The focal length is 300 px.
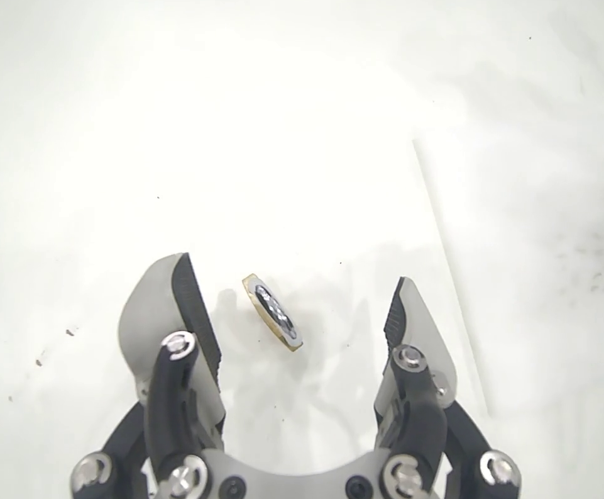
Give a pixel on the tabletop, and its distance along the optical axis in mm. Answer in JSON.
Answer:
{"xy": [102, 106], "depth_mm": 193}

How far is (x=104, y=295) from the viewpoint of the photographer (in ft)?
0.558

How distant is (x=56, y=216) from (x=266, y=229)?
4.92 inches

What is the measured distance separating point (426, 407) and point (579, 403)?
220 mm

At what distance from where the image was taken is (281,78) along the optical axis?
0.698 feet

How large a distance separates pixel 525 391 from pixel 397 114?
21.1cm

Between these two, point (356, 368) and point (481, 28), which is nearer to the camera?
point (356, 368)

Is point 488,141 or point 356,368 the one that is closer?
point 356,368

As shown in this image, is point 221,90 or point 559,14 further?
point 559,14

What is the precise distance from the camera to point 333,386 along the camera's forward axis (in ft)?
0.576

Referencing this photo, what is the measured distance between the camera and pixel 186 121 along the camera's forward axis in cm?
19.8

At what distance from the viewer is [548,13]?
261mm

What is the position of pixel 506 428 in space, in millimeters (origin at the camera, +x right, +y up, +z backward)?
(138, -119, -183)

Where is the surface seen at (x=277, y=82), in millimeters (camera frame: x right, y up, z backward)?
(-17, 112, -212)

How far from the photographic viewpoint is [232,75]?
209 mm

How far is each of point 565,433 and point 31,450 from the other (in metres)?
0.343

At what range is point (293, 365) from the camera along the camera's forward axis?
0.575ft

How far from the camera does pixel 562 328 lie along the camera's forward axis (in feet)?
0.659

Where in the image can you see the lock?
[274,311]
